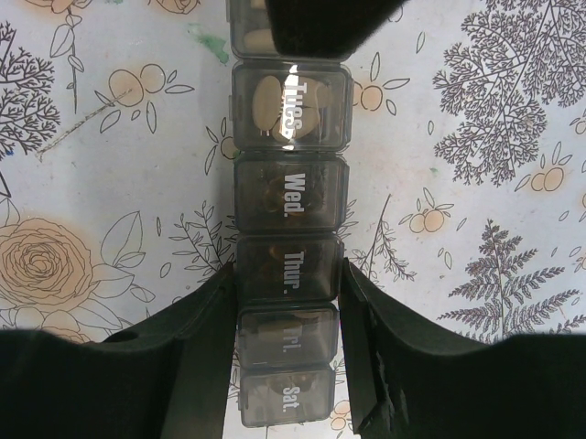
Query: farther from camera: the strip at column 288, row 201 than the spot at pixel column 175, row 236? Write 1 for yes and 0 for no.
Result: 0
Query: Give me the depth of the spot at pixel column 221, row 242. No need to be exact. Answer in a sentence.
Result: The scene depth at the spot at pixel column 221, row 242 is 0.15 metres.
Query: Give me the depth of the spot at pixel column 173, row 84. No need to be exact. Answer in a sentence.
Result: The spot at pixel column 173, row 84 has a depth from the camera of 0.13 metres.
